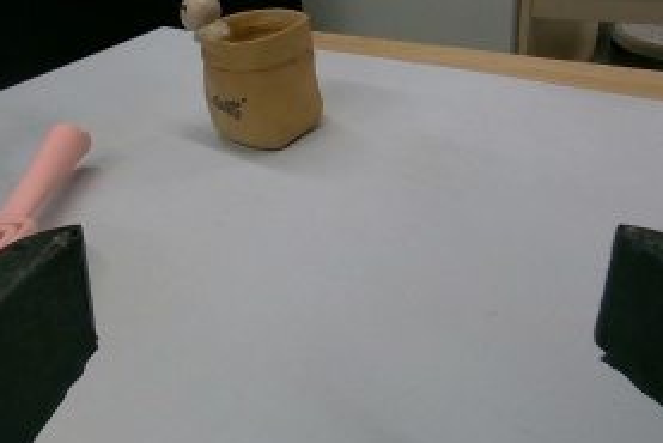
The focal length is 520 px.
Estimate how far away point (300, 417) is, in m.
0.18
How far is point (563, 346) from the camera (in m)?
0.19
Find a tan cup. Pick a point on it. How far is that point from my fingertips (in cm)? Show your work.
Where the fingertips would meet: at (336, 238), depth ≈ 11.2 cm
Tan cup: at (264, 94), depth ≈ 33.2 cm
Forward = object depth − fingertip depth = 33.2 − 11.2 = 22.0 cm
Right of the fingertips ≈ -2.9 cm
Down from the fingertips ≈ -7.9 cm
Distance = √(forward² + right² + down²) = √(22.0² + (-2.9)² + (-7.9)²) = 23.6 cm
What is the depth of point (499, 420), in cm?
17.1
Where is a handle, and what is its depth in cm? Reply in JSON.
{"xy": [65, 144], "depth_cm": 35.3}
